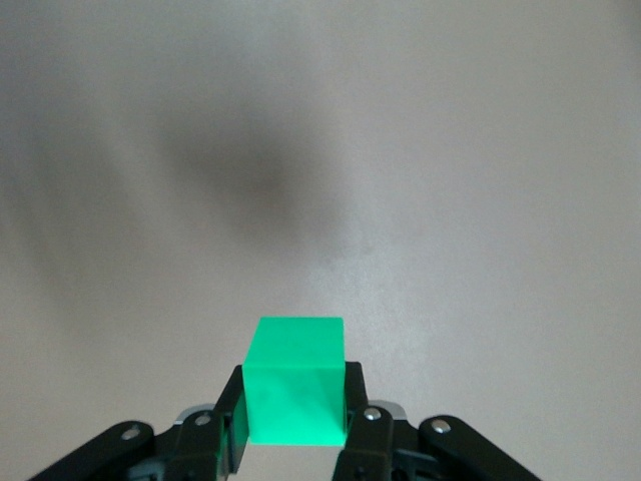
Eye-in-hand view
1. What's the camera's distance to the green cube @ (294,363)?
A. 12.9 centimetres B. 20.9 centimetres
A. 12.9 centimetres
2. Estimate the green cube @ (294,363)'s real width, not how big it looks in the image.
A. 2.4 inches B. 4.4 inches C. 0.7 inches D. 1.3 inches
D. 1.3 inches
